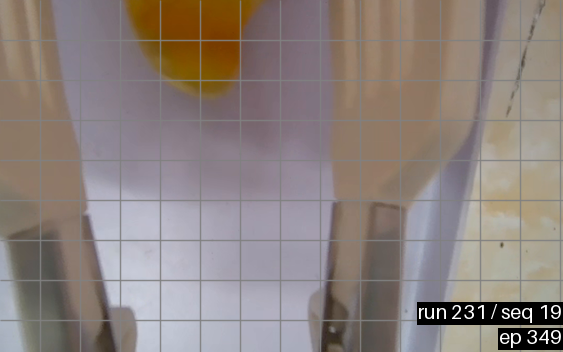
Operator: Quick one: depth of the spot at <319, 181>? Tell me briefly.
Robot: It's roughly 136 millimetres from the lens.
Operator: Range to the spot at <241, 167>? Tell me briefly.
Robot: About 126 millimetres from the camera.
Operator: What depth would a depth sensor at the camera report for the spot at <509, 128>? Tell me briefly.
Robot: Roughly 159 millimetres from the viewpoint.
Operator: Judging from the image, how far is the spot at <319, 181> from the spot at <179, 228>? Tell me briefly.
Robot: My estimate is 54 millimetres.
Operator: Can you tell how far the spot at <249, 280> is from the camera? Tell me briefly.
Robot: Roughly 142 millimetres from the viewpoint.
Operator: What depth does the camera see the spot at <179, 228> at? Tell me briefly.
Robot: The spot at <179, 228> sits about 127 millimetres away.
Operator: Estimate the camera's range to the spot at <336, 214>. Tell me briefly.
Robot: Depth: 74 millimetres.
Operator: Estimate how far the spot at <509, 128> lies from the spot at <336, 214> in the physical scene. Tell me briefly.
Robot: About 120 millimetres.
